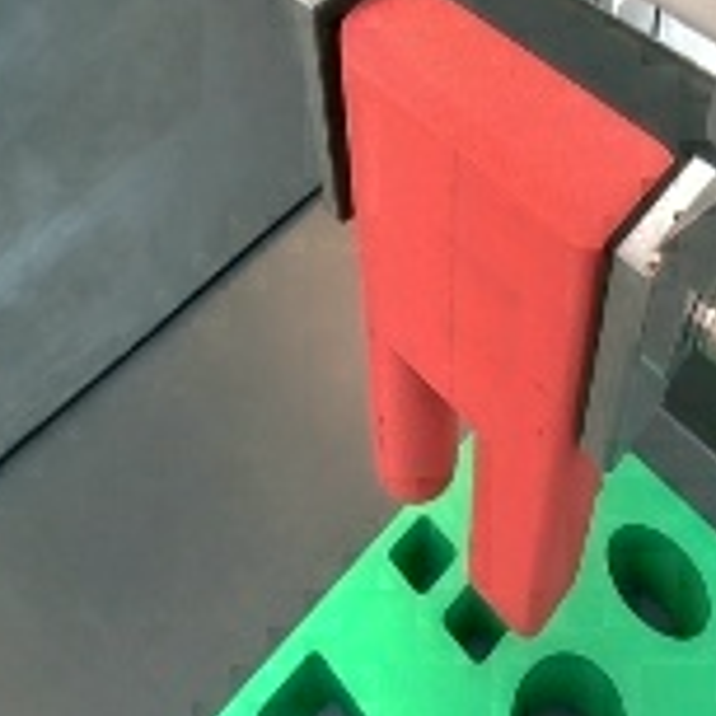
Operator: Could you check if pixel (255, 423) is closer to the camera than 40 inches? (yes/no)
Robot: yes
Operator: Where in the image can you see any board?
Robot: (325, 708)
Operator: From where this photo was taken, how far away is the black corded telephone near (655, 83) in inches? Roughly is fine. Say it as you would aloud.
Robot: no black corded telephone in this image
